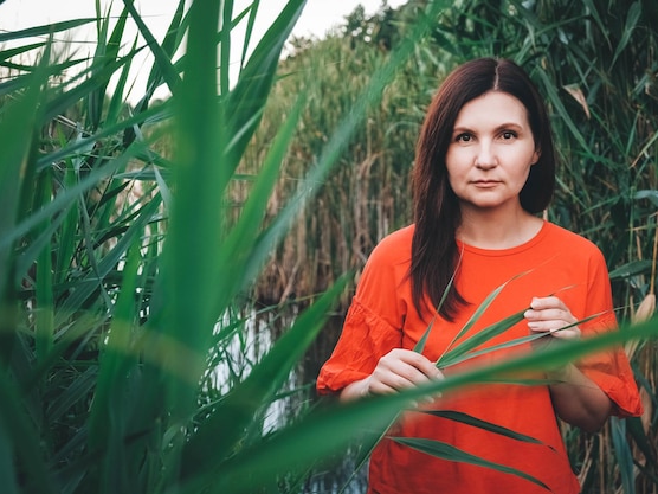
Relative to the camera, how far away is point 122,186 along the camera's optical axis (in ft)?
2.28

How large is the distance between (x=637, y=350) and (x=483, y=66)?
757 millimetres

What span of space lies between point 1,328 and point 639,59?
1610 mm

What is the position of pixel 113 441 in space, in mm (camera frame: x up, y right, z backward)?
(-71, -79, -261)

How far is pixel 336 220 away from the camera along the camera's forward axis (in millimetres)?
4219

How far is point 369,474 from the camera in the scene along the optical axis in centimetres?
101

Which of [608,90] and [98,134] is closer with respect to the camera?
[98,134]

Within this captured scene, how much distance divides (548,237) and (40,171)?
72cm

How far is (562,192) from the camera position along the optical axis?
1.76 meters

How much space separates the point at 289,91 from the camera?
477 cm

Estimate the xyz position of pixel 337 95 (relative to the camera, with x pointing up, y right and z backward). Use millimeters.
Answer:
(905, 53, -4215)

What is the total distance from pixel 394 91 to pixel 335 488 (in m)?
2.45

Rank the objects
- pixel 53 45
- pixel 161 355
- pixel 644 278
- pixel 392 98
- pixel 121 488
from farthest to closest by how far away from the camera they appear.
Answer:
pixel 392 98 → pixel 644 278 → pixel 53 45 → pixel 121 488 → pixel 161 355

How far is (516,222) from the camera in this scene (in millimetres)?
1017

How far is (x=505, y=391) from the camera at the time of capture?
0.89 metres

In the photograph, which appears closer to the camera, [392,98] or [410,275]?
[410,275]

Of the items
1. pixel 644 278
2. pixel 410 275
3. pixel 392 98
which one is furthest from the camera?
pixel 392 98

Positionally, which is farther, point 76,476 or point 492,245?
point 492,245

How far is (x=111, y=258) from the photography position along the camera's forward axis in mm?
555

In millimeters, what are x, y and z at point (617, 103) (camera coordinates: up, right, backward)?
(309, 622, -1509)

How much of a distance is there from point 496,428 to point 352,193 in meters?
3.65

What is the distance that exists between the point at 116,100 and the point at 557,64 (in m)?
1.27

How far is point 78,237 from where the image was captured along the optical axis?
27.3 inches
